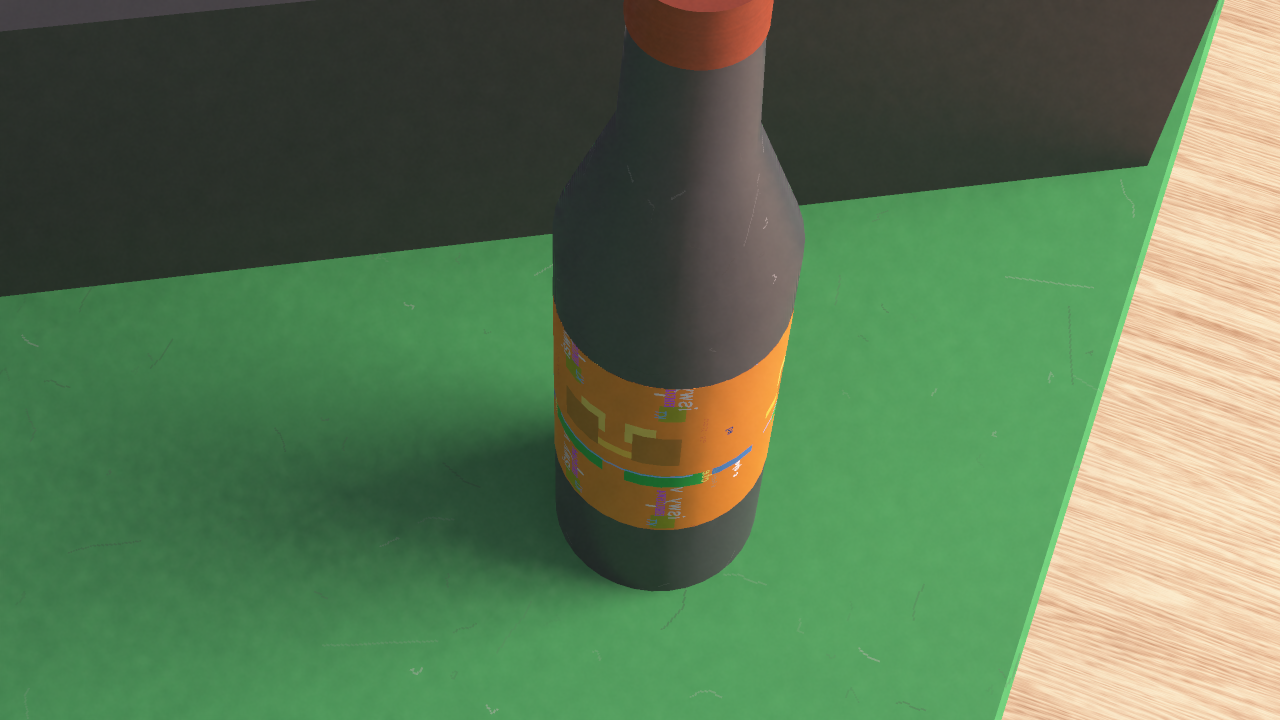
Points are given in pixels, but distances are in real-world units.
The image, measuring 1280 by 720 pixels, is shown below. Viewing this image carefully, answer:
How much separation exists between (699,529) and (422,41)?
0.510 feet

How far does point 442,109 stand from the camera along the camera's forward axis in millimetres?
554

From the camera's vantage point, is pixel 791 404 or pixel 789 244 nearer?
pixel 789 244

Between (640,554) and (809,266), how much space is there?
0.130 m

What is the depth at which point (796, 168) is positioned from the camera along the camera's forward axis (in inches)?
23.91

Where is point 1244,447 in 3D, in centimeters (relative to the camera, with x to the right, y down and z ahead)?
(43.4, 6.3, 136.2)

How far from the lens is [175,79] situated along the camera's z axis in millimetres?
524

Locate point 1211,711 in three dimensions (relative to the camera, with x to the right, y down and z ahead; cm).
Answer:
(37.8, 23.3, 125.5)

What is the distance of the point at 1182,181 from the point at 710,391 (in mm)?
1117

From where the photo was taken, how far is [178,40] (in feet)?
1.678

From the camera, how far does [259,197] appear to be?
0.575 meters

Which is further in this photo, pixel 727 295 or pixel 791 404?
pixel 791 404

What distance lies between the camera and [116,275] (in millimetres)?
597

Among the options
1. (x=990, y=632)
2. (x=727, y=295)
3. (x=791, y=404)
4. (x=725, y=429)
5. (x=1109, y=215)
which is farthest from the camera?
(x=1109, y=215)

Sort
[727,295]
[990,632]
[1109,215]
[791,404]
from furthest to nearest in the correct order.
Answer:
1. [1109,215]
2. [791,404]
3. [990,632]
4. [727,295]

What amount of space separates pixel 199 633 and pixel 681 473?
0.153m

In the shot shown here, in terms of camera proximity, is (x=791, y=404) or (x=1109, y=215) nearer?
(x=791, y=404)

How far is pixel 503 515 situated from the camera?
56.2 centimetres

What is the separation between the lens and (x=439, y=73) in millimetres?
540

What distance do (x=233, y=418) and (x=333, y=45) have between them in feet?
0.406

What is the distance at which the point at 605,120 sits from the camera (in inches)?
22.46

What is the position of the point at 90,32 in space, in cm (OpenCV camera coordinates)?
(-14.6, -8.7, 50.3)

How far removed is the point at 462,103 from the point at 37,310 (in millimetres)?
155
